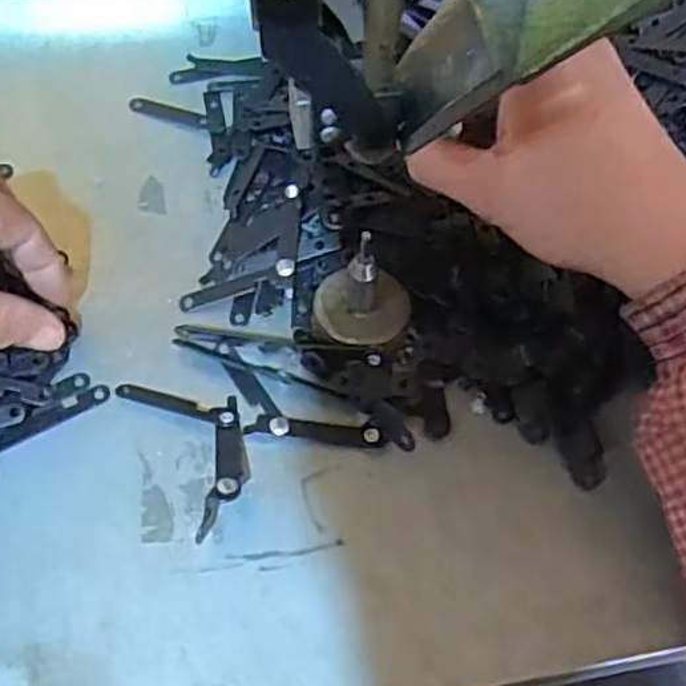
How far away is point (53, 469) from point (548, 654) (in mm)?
196

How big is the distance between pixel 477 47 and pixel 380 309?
5.25 inches

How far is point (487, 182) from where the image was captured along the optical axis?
29.0 cm

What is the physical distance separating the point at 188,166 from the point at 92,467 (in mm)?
158

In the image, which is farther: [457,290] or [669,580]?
[457,290]

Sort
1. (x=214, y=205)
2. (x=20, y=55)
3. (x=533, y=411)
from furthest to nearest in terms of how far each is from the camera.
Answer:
1. (x=20, y=55)
2. (x=214, y=205)
3. (x=533, y=411)

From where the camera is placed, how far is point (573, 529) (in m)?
0.303

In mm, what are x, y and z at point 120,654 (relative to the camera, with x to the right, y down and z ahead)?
(-77, 108, 277)

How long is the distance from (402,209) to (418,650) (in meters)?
0.187

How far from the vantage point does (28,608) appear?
11.21 inches

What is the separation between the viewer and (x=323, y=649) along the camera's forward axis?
27.8cm

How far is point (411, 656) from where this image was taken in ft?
0.904

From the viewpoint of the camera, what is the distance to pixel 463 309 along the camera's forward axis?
0.337 metres

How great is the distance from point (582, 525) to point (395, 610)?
7.9 cm

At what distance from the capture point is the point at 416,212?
14.20 inches

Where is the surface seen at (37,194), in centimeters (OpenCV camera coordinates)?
(-14.5, -7.0, 38.2)

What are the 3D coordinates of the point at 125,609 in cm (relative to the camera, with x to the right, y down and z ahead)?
(-7.7, 9.5, 28.5)

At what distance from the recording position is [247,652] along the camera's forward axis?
0.278 meters

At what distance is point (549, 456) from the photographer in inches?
12.51

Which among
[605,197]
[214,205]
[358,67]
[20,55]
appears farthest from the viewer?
[20,55]

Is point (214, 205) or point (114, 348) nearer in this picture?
point (114, 348)

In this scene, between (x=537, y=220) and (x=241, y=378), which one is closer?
(x=537, y=220)

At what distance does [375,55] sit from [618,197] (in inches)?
3.92
